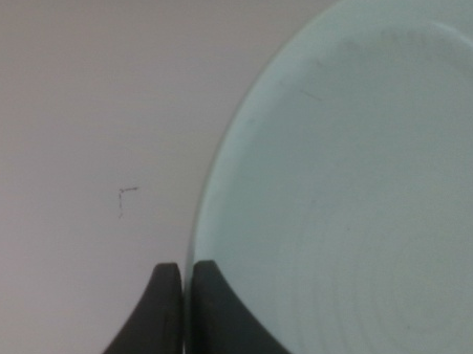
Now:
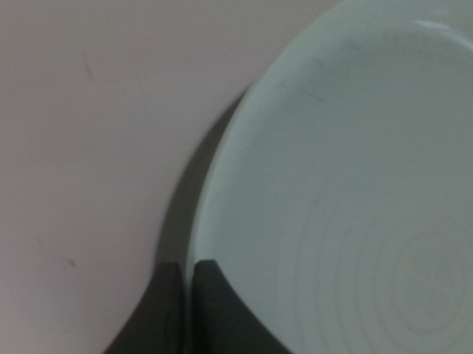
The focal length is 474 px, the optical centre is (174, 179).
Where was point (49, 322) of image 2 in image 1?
out of view
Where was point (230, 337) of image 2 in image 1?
on the gripper
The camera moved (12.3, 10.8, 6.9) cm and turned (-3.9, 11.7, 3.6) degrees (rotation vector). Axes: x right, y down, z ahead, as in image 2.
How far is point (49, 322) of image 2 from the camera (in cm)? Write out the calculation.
Match in image 1: out of view, so can't triangulate
Estimated depth ≈ 16.3 cm
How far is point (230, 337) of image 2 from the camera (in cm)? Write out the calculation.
Match in image 1: it moves with the camera, so can't triangulate
Estimated depth ≈ 8.2 cm
